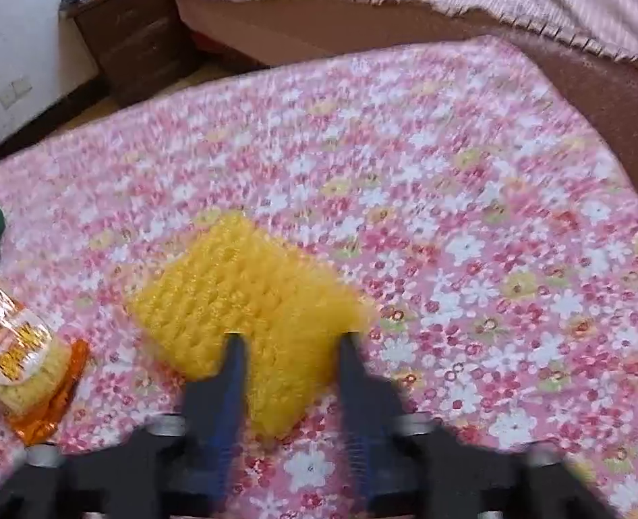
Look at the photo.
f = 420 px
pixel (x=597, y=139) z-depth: 17 cm
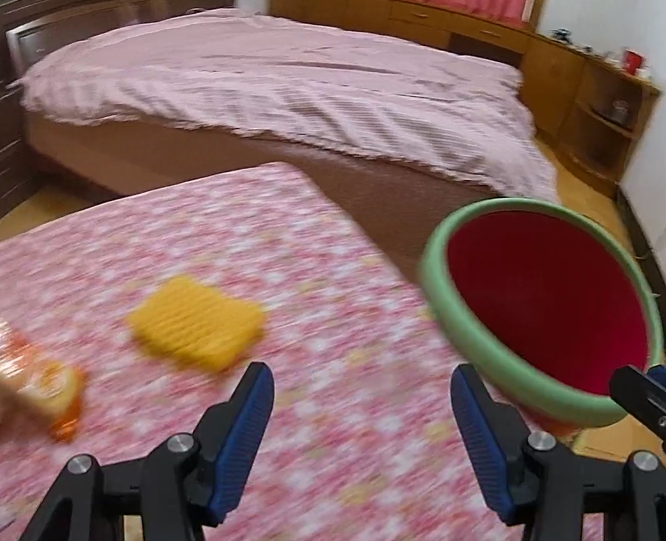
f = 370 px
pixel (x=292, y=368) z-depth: 22 cm
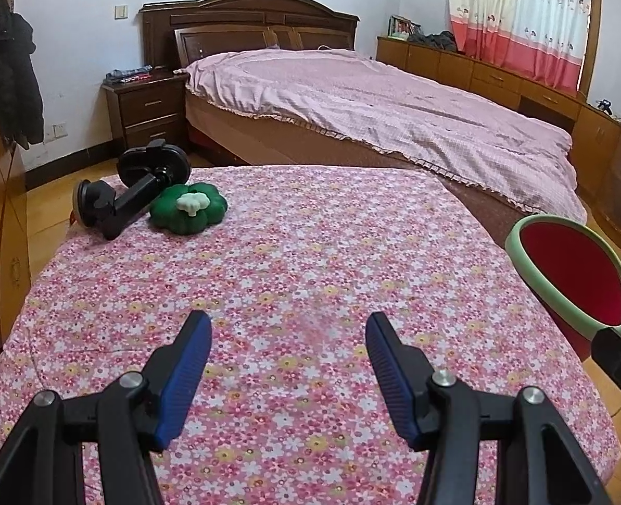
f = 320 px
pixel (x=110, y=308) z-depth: 25 cm
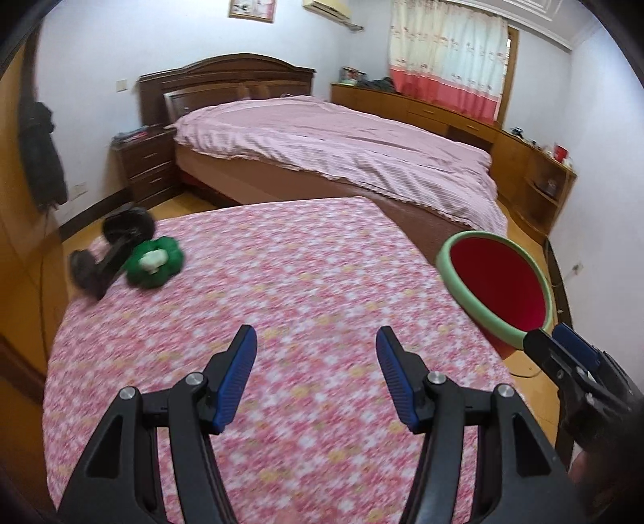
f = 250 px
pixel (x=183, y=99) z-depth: 137 cm
